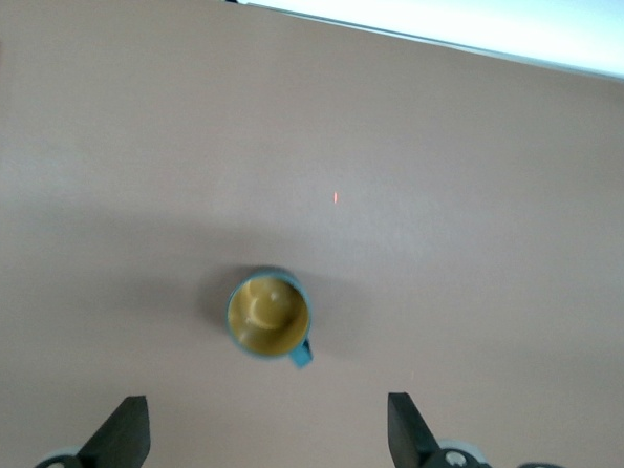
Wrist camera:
Forward distance along the gripper's pointing direction, fingertips to the cup seen at (x=269, y=316) in cm?
30.1

